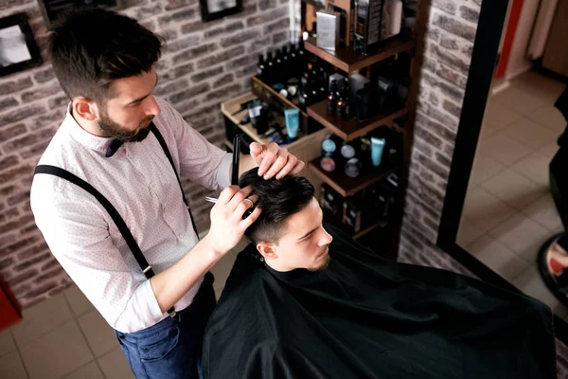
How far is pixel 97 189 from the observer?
160 centimetres

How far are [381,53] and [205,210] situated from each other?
197 cm

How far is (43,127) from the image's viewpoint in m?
2.81

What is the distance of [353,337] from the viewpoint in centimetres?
196

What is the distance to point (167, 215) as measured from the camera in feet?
5.99

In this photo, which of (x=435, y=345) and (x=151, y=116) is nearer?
(x=151, y=116)

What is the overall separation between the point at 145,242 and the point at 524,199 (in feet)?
9.51

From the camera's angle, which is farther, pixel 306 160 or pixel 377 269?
pixel 306 160

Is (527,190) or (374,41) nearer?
(374,41)

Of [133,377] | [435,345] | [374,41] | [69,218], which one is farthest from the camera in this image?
[133,377]

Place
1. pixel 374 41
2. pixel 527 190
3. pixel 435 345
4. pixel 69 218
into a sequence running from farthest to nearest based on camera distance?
pixel 527 190, pixel 374 41, pixel 435 345, pixel 69 218

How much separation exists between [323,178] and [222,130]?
37.0 inches

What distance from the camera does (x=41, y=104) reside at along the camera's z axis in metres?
2.75

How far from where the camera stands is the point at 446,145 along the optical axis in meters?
2.59

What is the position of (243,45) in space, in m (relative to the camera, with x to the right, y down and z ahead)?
(-0.26, -0.93, 3.28)

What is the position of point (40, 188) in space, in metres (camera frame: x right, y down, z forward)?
(-0.73, 0.00, 1.50)

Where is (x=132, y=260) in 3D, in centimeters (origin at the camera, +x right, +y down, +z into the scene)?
(-54, 25, 179)

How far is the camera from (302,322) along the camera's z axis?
1.89 meters

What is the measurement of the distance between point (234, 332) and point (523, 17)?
12.8ft

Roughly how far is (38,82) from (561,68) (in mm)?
4279

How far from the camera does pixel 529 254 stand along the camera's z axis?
3256 millimetres

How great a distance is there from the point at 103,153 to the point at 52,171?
0.17 m

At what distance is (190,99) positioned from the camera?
3.27 meters
